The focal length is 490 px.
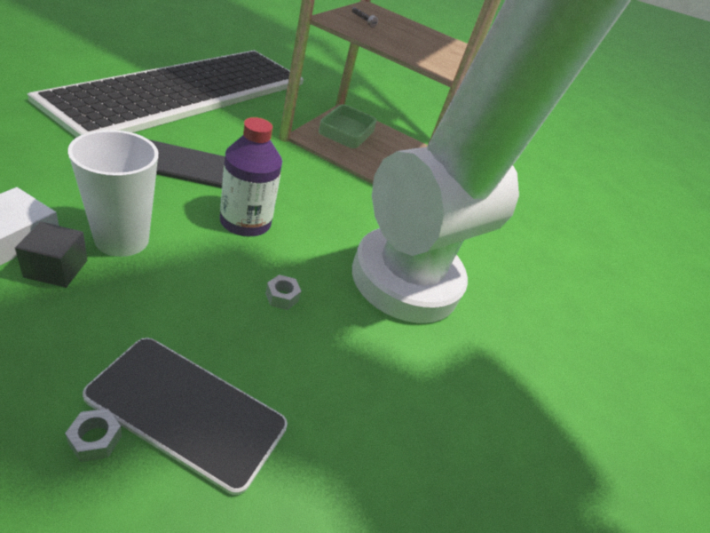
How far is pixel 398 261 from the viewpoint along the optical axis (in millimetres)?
546

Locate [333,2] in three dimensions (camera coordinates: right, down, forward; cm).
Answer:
(-6.1, -74.6, 139.0)

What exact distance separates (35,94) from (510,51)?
2.079ft

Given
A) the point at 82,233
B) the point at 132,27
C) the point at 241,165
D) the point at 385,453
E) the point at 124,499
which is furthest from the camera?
the point at 132,27

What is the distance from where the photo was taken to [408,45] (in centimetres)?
68.2

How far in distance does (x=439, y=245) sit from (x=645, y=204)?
2.185 feet

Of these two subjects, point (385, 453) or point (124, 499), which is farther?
point (385, 453)

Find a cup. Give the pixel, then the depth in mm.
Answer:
[116, 194], 458 mm

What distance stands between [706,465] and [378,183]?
1.487 ft

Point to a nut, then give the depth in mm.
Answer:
(89, 424), 380 mm

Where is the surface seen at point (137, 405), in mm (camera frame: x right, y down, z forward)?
(-178, 113, 401)

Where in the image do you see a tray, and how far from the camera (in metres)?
[349, 124], 0.852 metres

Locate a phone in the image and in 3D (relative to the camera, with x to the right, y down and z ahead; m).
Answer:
[188, 414], at (-0.138, 0.122, 0.407)

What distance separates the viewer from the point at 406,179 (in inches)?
18.81

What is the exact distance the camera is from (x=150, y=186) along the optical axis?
1.581ft

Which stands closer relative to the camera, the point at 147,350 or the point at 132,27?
the point at 147,350

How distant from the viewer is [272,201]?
22.73 inches

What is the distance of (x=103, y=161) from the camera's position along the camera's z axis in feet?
1.64

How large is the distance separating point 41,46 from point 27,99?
0.18m

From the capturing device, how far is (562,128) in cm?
112.5

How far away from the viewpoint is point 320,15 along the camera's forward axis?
680 millimetres
